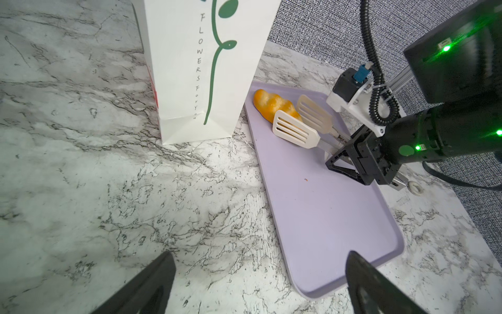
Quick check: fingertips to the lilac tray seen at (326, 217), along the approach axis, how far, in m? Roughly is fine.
0.17 m.
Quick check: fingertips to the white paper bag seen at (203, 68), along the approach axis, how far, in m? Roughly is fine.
0.15 m.
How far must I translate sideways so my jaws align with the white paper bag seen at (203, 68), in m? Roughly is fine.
0.06 m left.
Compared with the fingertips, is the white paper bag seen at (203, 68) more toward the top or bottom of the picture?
Top.
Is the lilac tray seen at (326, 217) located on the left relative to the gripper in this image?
No.
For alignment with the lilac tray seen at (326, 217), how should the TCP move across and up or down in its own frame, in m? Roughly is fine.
0.12 m right / 0.13 m down.
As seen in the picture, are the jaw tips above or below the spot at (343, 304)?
Above.
